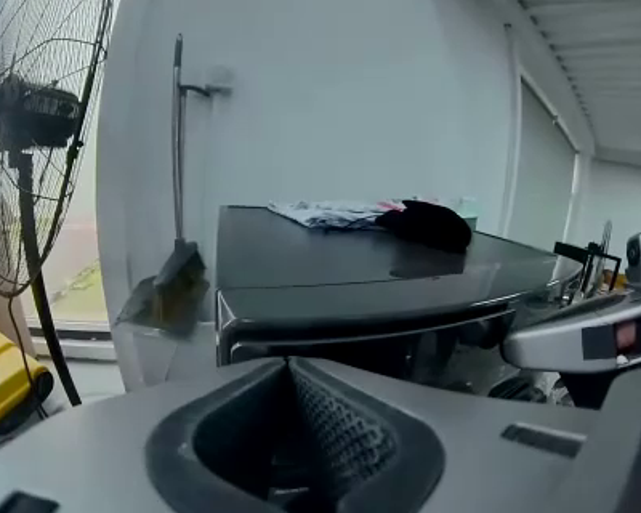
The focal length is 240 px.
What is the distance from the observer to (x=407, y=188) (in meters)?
1.13

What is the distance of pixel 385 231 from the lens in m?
0.38

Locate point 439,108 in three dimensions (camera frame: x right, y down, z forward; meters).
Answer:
(0.652, -0.765, 1.106)

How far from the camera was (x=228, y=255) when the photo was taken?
19.8 cm

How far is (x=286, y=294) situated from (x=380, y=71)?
3.732 feet

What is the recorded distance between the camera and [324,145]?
858mm

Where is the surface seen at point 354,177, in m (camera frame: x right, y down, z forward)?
(0.145, -0.322, 0.961)

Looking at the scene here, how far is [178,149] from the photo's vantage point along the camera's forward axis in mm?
582

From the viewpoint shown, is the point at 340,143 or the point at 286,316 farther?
the point at 340,143

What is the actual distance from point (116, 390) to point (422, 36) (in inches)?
87.50

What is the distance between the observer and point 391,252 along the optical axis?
0.872 ft

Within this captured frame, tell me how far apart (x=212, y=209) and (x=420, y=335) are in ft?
2.43

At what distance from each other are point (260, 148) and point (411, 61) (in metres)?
0.88

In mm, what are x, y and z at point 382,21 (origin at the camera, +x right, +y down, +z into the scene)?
(320, -1048, 816)

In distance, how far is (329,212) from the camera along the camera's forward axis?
0.38 meters

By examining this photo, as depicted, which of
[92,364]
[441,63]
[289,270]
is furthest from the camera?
[441,63]

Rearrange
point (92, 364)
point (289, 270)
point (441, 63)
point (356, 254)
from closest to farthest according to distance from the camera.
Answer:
point (289, 270)
point (356, 254)
point (92, 364)
point (441, 63)

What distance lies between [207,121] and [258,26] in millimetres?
400

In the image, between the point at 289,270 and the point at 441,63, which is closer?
the point at 289,270

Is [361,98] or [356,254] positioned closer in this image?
[356,254]

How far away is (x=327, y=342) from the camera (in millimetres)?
124

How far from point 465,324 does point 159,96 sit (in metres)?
0.86

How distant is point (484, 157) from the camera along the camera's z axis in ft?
4.67
